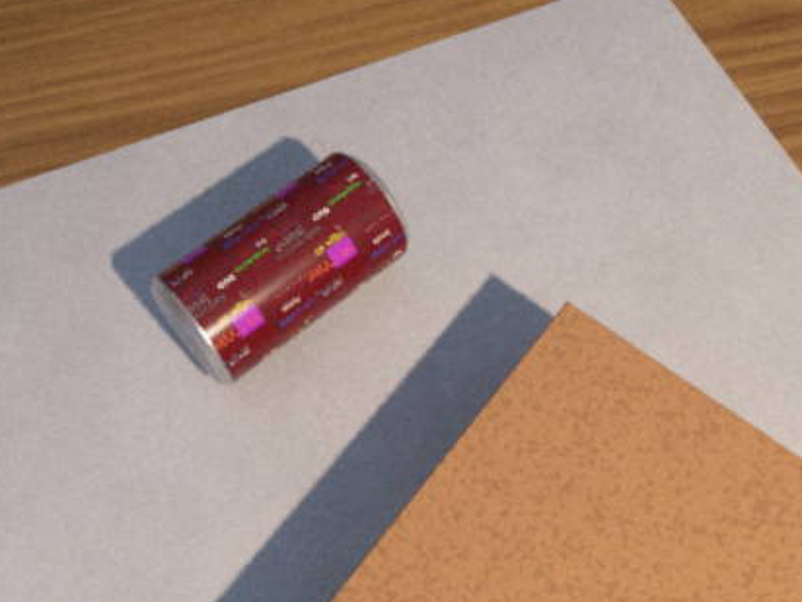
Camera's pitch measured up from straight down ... 25°
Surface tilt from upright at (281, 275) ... 59°
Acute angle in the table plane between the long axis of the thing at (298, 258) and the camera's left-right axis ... 41°
